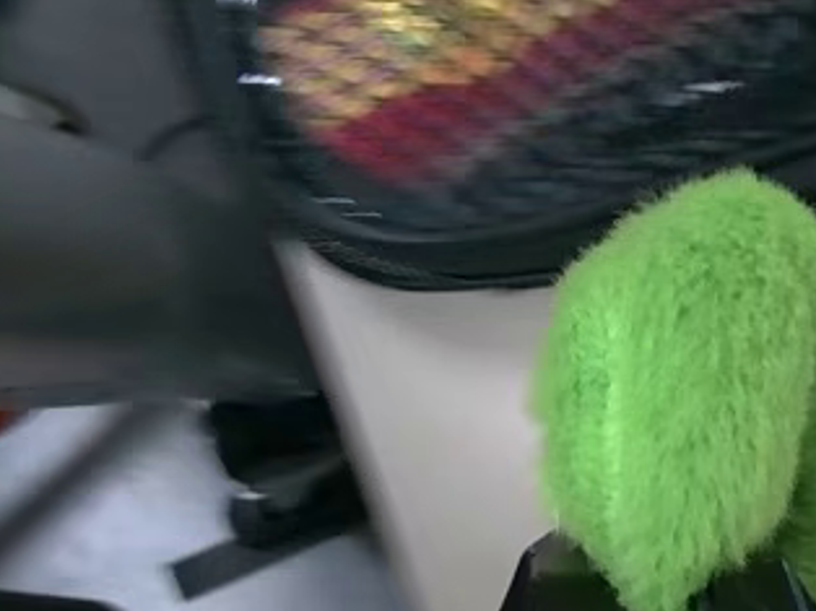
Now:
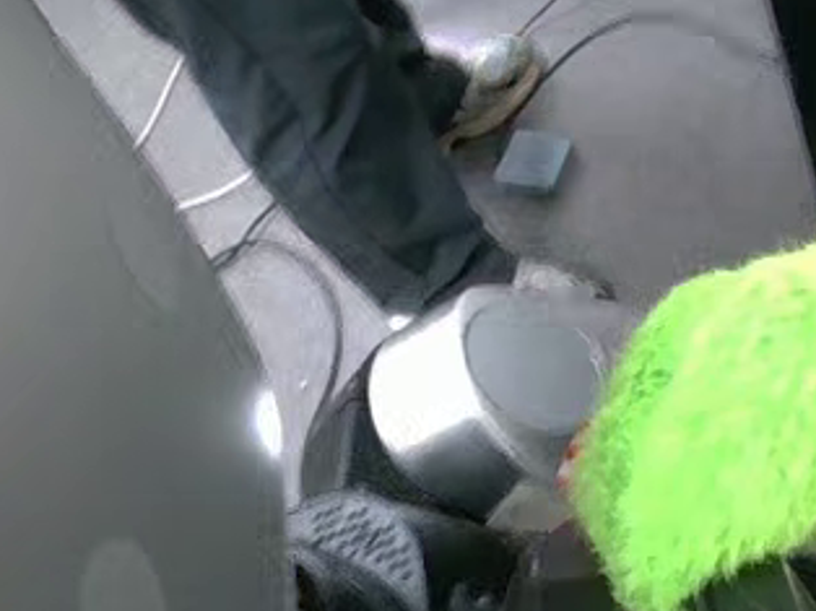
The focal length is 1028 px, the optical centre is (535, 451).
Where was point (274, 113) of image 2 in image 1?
out of view
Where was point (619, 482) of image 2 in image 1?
moved
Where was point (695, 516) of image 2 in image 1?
moved
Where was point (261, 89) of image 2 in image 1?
out of view
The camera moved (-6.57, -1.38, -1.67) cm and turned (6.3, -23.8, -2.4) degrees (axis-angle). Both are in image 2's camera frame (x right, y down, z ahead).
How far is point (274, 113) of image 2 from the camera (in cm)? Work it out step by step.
Match in image 1: out of view, so can't triangulate
Depth by eye: about 85.4 cm
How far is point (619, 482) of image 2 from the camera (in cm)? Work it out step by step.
Match in image 1: it moved, so can't triangulate
Depth by eye: about 7.7 cm
